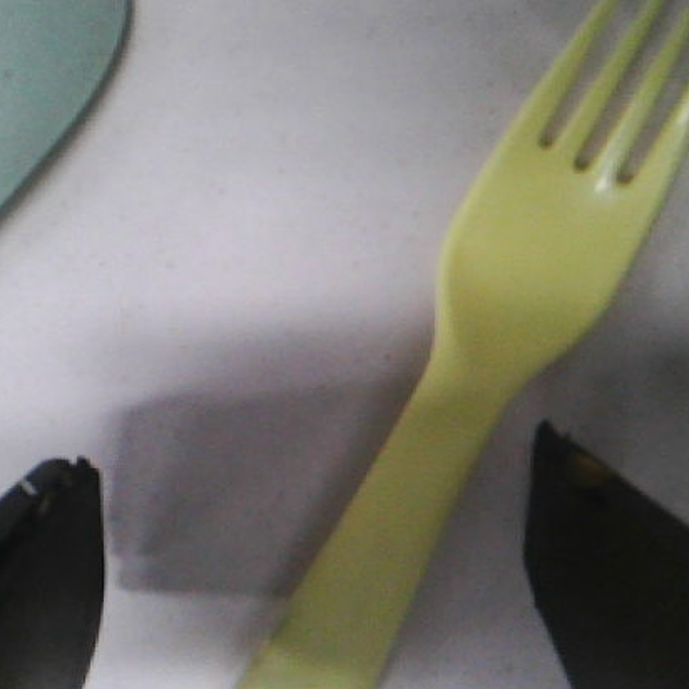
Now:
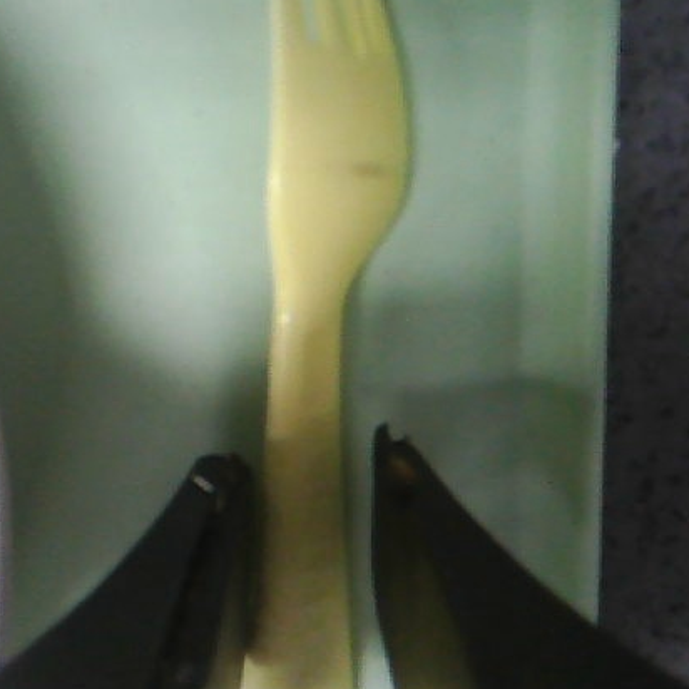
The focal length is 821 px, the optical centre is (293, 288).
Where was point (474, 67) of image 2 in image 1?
out of view
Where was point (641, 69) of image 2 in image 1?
out of view
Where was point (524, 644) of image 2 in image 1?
on the gripper
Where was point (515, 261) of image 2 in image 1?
out of view
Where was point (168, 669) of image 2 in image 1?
on the gripper
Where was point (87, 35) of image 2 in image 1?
out of view
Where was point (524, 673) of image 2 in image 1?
on the gripper
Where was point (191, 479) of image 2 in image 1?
on the gripper
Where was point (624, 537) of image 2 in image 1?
out of view
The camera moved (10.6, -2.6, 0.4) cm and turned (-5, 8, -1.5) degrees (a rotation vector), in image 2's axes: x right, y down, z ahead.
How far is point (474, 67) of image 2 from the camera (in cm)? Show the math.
Match in image 1: out of view, so can't triangulate
Estimated depth ~ 12.2 cm
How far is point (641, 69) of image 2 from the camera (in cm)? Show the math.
Match in image 1: out of view, so can't triangulate
Estimated depth ~ 12.4 cm
